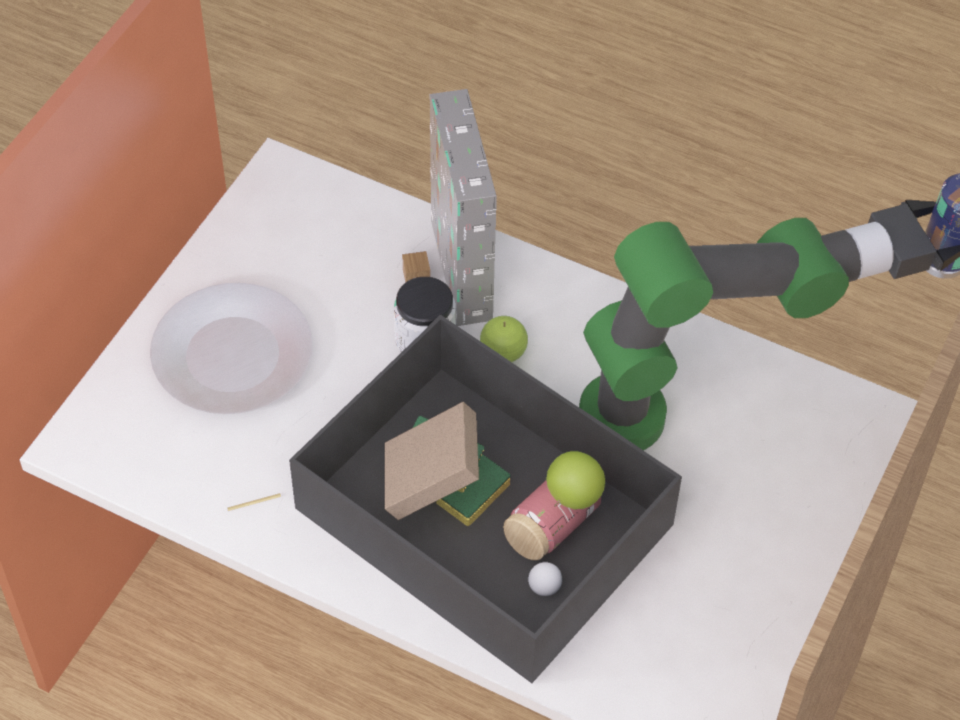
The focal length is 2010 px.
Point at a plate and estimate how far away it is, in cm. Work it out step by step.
Pixel: (231, 348)
Opposite edges: (150, 348), (312, 348)
Apparent size = 312 - 150 = 162 px
True size: about 22.4 cm
Depth = focal length * true size / apparent size = 2010 * 22.4 / 162 = 277.9 cm
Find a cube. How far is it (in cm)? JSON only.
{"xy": [415, 265], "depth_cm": 284.8}
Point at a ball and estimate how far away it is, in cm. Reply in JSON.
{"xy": [545, 579], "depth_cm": 254.8}
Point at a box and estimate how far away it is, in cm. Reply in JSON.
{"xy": [462, 205], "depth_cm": 261.6}
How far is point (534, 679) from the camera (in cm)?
250.7
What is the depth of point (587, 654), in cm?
253.5
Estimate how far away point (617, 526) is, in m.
2.64
